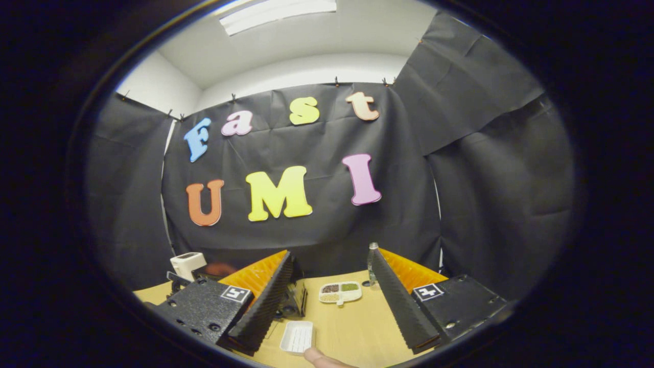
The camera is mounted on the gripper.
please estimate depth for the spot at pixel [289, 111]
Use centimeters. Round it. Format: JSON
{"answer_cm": 94}
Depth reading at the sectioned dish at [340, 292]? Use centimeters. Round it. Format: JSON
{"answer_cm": 50}
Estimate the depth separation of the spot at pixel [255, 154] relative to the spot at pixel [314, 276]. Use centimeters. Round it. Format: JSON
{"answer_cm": 15}
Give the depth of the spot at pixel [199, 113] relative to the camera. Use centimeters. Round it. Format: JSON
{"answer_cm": 84}
